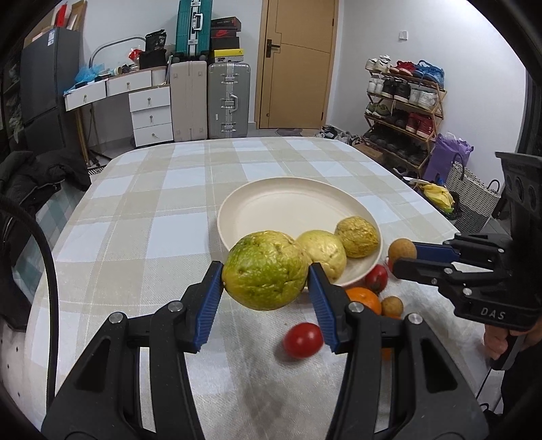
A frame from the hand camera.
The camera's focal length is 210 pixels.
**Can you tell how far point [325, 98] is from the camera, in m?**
Approximately 2.51 m

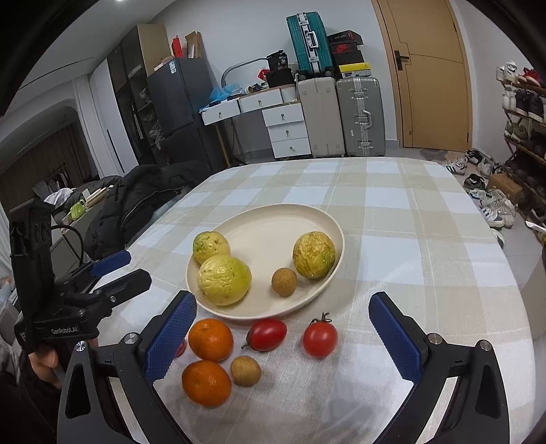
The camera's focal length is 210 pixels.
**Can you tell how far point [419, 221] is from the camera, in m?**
Approximately 0.27 m

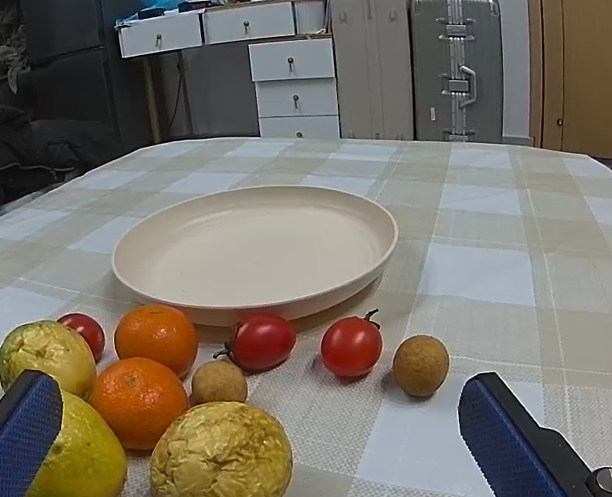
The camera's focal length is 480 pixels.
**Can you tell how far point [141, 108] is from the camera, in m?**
Approximately 2.38 m

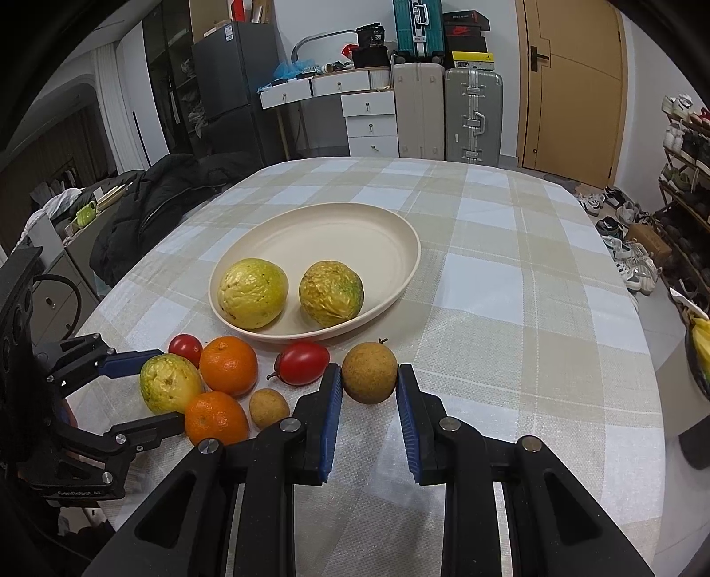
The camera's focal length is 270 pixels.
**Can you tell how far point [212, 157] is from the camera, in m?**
Approximately 0.80 m

